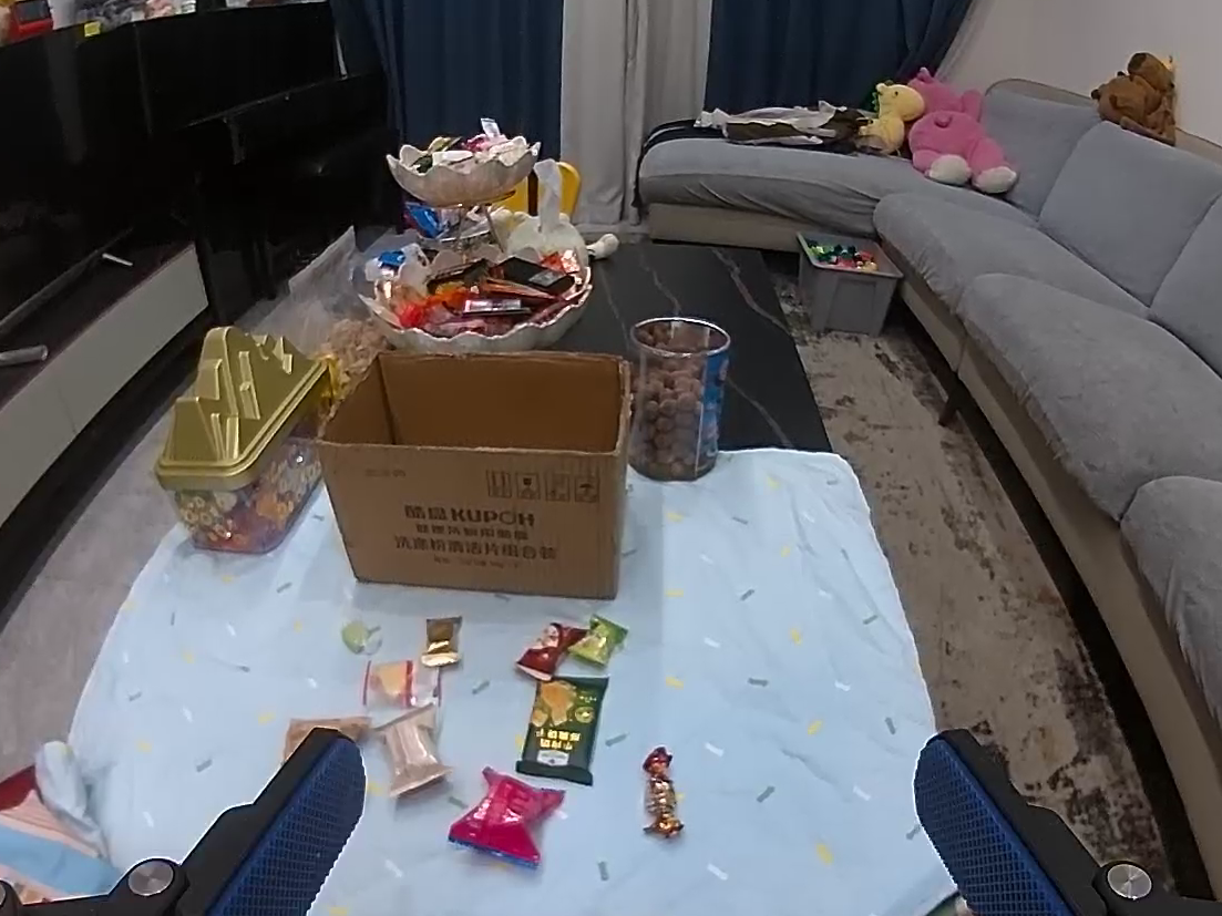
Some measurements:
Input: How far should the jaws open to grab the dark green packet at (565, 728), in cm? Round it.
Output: 5 cm.
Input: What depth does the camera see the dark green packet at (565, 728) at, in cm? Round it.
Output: 46 cm.
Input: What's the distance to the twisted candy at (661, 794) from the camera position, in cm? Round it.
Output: 42 cm.
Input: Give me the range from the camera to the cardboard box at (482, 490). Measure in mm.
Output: 490 mm.
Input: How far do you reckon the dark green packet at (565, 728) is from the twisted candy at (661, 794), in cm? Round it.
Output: 9 cm.
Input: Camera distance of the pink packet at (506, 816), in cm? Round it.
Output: 39 cm.
